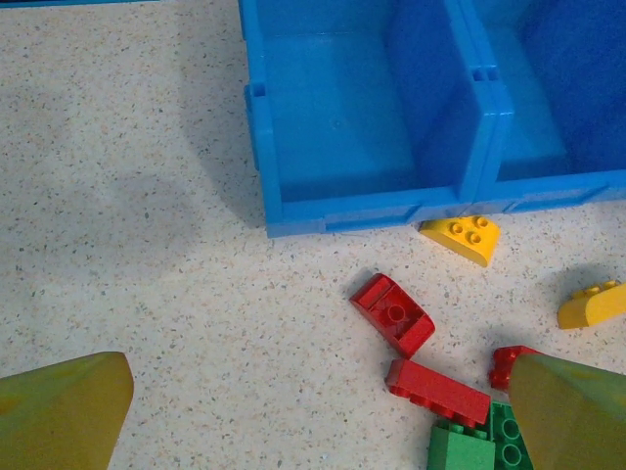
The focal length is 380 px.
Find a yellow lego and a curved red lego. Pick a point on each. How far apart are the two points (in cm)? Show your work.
Yellow lego: pixel (460, 236), depth: about 30.9 cm
Curved red lego: pixel (393, 311), depth: about 28.8 cm
Offset across the image: about 8.2 cm
Depth offset = 30.9 - 28.8 = 2.1 cm
Distance = sqrt(offset across the image^2 + depth offset^2) = sqrt(8.2^2 + 2.1^2) = 8.5 cm
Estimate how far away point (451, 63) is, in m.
0.273
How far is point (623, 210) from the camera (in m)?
0.349
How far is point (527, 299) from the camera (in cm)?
31.4
